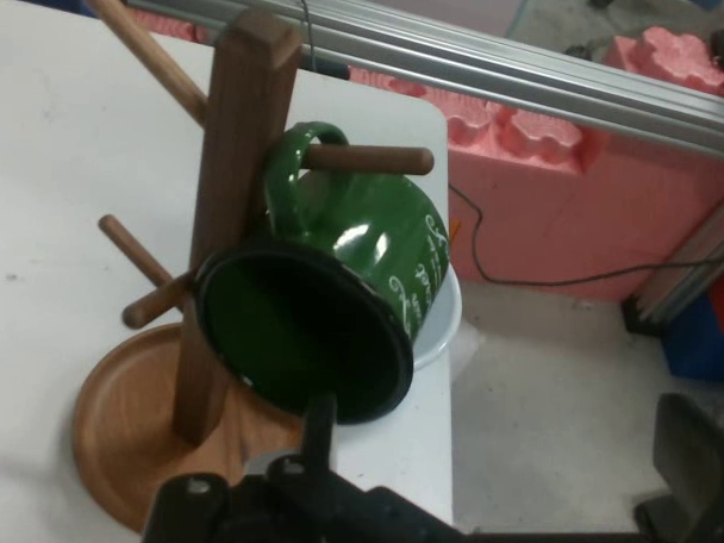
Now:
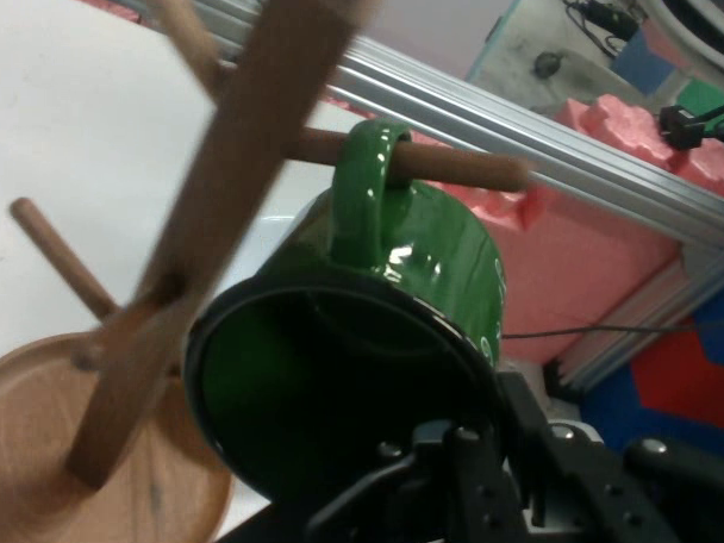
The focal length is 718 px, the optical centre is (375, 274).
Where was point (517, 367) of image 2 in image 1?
[594, 307]
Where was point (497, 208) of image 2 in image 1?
[553, 156]
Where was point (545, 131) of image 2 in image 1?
[589, 75]
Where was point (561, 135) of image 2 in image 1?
[604, 75]
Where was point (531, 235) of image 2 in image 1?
[591, 177]
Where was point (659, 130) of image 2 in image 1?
[710, 56]
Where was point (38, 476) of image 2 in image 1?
[152, 438]
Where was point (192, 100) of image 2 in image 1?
hidden
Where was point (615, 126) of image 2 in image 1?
[663, 59]
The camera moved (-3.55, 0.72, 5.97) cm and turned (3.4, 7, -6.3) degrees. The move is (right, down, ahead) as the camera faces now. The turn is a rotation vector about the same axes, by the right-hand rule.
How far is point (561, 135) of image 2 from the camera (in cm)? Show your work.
Match in image 1: (604, 75)
Lens distortion: small
Corrected for the turn = (604, 75) rotated by (-3.4, -7, 6.3) degrees = (525, 146)
Shift in x = 525 - 561 = -36 px
Pixels from centre = 525 - 375 = 150 px
Depth = (focal length * move right - pixels from centre * move ahead) / shift = (718 * (-3.55) - 150 * 5.97) / (-36) = (-2548.9 - 895.5) / (-36) = -3444.4 / (-36) = 95.7 cm
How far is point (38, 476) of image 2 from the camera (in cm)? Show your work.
Match in image 1: (152, 438)
Lens distortion: small
Corrected for the turn = (152, 438) rotated by (-3.4, -7, 6.3) degrees = (27, 460)
Shift in y = 460 - 476 = -16 px
Pixels from centre = 460 - 274 = 186 px
Depth = (focal length * move down - pixels from centre * move ahead) / shift = (718 * 0.72 - 186 * 5.97) / (-16) = (516.96 - 1110.42) / (-16) = -593.46 / (-16) = 37.1 cm
